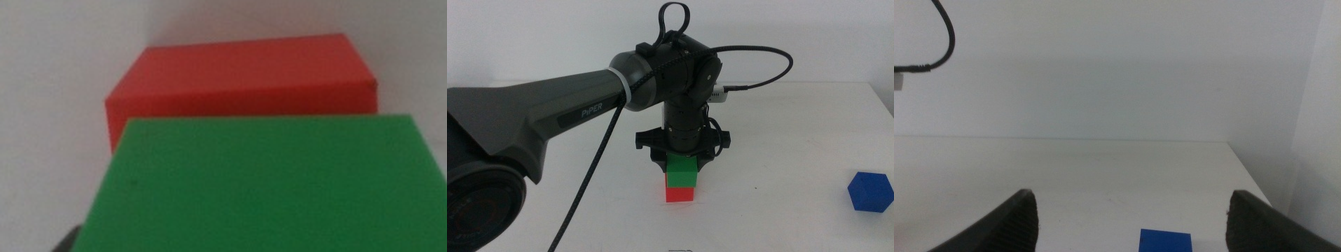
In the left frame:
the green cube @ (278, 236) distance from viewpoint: 99mm
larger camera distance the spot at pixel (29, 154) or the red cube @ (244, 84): The spot at pixel (29, 154)
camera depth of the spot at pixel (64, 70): 184mm
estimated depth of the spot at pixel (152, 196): 110mm
